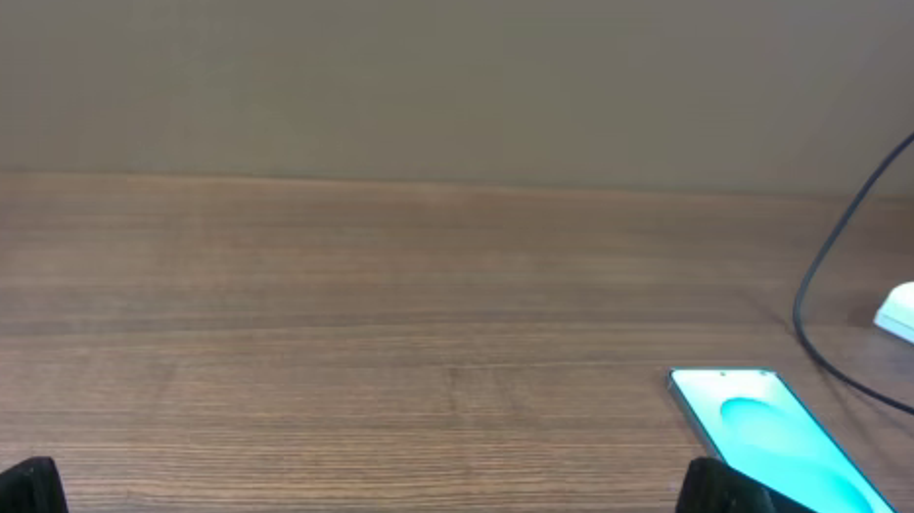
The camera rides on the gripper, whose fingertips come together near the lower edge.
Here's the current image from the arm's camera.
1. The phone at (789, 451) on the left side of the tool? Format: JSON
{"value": false}
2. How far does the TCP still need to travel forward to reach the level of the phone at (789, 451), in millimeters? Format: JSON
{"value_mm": 189}
